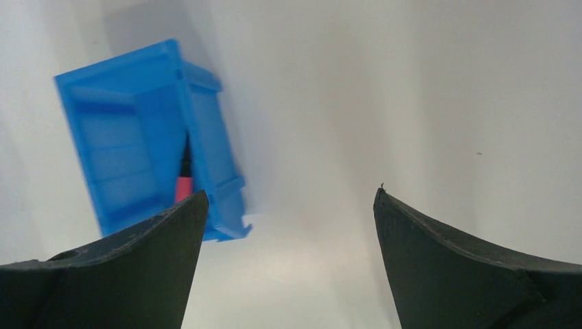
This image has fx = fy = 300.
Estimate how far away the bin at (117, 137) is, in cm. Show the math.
Physical span ~ 17.3 cm
Opposite edges: (85, 175), (226, 132)
Span in pixels = sqrt((226 - 85)**2 + (175 - 132)**2) = 147 px
Depth = focal length * physical span / span in pixels = 300 * 17.3 / 147 = 35.3 cm
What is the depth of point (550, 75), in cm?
35.2
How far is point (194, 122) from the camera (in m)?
0.31
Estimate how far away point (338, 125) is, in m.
0.40
